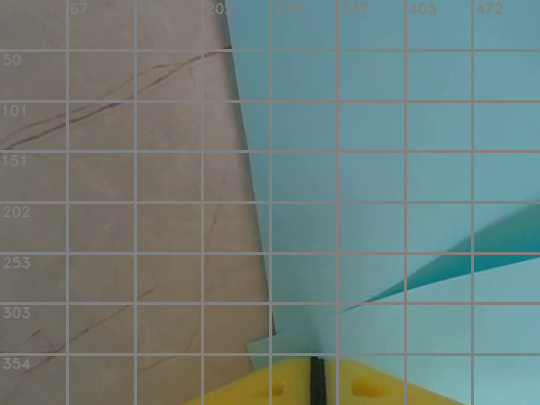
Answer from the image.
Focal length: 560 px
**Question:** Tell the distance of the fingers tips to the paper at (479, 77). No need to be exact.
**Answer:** approximately 58 millimetres

